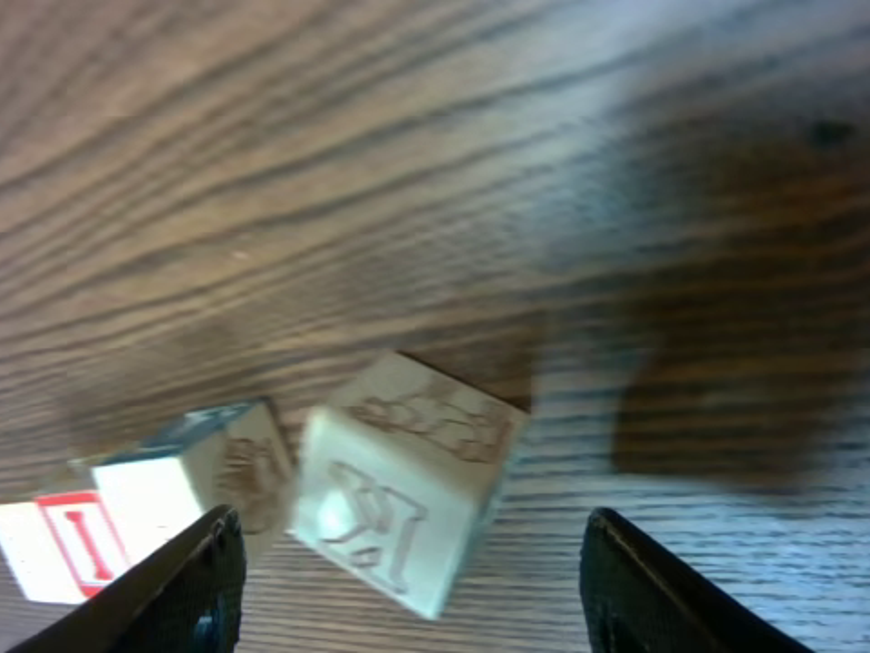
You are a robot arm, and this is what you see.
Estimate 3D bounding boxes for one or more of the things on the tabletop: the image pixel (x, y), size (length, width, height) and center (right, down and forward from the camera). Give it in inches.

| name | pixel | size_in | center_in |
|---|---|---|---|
| wooden block | [401, 476] | [1.3, 1.0, 1.2] | [-0.1, 1.0, 4.2] |

